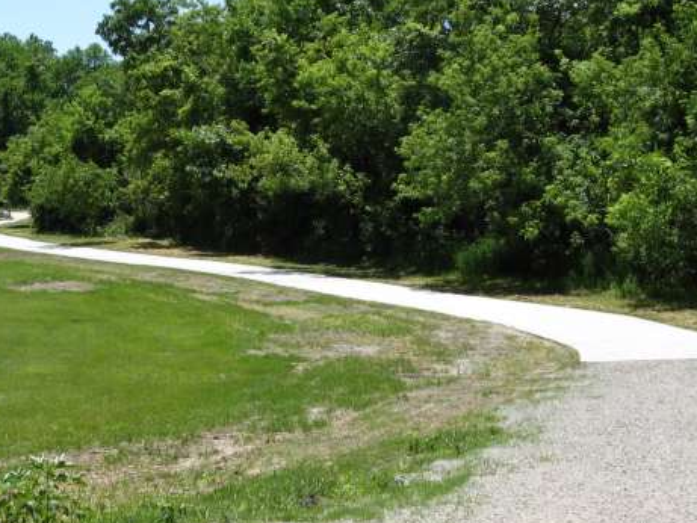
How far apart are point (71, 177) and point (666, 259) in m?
43.7

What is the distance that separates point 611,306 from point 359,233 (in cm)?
1609

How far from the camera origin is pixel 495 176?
93.4 ft

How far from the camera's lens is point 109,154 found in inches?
2568

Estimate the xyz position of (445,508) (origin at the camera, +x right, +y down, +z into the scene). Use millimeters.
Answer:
(739, 1922, 8132)

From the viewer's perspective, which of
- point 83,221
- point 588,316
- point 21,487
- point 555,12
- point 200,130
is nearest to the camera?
point 21,487

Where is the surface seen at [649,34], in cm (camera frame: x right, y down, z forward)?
(797, -609, 2853)

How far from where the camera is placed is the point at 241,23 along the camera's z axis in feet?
156

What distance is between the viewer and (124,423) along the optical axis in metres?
13.3

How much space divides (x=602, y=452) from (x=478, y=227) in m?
23.6

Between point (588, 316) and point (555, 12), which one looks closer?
point (588, 316)

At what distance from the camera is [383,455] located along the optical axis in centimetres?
1082

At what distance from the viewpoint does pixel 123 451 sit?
1190 cm

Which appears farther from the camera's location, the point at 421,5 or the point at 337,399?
the point at 421,5

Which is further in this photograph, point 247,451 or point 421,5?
point 421,5

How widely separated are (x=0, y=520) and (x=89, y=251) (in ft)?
131

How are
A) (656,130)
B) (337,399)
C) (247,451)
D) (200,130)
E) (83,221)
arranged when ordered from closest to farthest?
(247,451), (337,399), (656,130), (200,130), (83,221)

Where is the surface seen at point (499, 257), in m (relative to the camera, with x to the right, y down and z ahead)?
(4.37, -0.11, 30.77)

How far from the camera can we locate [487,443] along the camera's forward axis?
10.8 metres

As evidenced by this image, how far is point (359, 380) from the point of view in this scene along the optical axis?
16.0 m

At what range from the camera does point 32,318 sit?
24049 millimetres

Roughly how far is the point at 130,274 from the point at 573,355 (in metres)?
21.2

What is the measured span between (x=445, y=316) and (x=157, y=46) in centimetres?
5512
